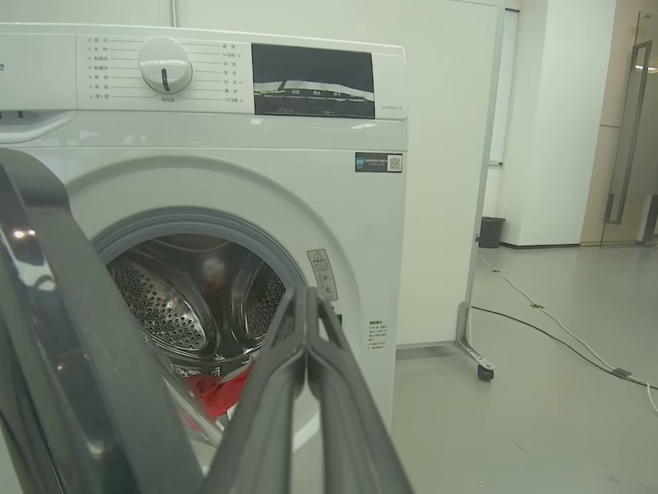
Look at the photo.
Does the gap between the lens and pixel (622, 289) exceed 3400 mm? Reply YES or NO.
NO
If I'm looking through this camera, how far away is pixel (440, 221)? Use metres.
1.157 m
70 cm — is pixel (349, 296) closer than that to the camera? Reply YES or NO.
YES
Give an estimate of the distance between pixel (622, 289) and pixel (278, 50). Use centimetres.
272.0 cm
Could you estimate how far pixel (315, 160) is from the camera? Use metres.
0.423 m
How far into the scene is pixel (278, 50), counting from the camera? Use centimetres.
39.3 cm
